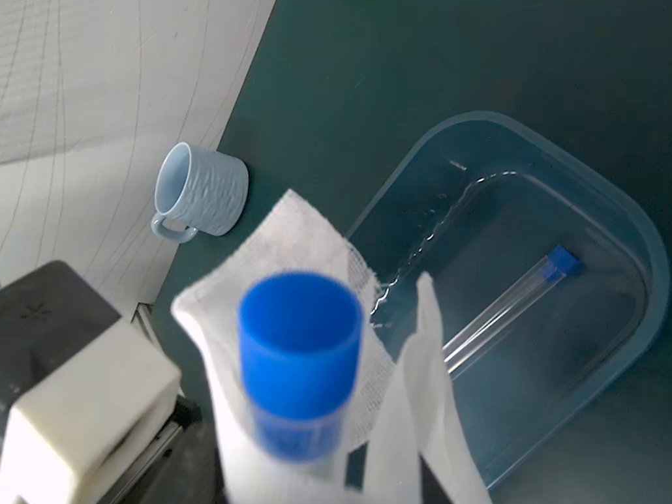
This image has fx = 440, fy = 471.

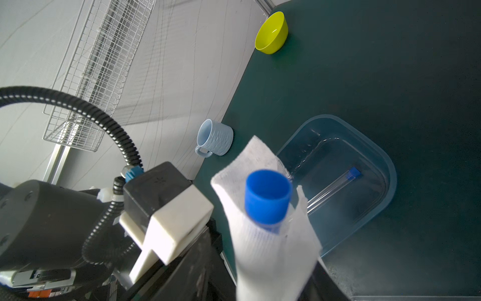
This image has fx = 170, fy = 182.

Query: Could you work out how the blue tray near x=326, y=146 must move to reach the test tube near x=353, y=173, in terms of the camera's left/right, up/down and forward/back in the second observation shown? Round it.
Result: 2 cm to the right / 4 cm down / 5 cm back
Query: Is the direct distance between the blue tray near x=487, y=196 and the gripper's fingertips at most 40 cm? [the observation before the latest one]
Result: Yes
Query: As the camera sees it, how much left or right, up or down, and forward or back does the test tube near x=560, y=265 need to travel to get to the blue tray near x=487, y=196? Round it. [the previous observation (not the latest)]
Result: 2 cm to the left / 4 cm up / 5 cm forward
